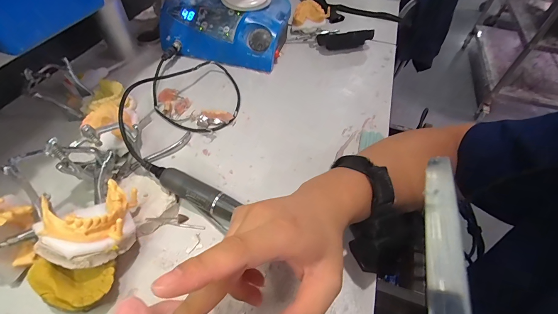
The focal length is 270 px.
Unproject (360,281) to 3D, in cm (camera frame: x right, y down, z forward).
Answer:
(8.4, 12.8, 28.2)

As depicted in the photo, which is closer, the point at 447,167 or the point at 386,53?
the point at 447,167

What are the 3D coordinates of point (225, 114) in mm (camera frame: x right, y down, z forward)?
(-82, -64, 416)

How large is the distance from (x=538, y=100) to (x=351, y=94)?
2.36 m

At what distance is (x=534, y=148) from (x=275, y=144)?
0.29m

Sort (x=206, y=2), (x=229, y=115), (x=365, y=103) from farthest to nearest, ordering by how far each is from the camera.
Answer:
(x=206, y=2) > (x=365, y=103) > (x=229, y=115)

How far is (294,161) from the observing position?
0.38 meters

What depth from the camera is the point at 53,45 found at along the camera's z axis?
0.45 meters

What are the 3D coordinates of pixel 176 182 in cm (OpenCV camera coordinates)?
(-11.9, 2.9, 31.6)

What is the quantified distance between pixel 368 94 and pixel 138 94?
1.282 ft

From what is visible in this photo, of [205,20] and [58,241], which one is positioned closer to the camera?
[58,241]

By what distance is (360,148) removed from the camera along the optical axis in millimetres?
397

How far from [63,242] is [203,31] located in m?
0.42

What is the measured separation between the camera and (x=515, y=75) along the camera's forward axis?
216.4 cm

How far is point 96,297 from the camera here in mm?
235

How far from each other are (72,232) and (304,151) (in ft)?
0.90

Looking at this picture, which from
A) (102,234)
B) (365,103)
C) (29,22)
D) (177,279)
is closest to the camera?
(177,279)

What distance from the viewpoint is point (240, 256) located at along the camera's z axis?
0.492 feet

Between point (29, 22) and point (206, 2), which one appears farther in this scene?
point (206, 2)

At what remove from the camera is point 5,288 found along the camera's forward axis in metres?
0.27

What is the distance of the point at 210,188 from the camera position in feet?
1.05

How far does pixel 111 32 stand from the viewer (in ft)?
1.61

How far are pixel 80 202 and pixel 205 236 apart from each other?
0.16 metres
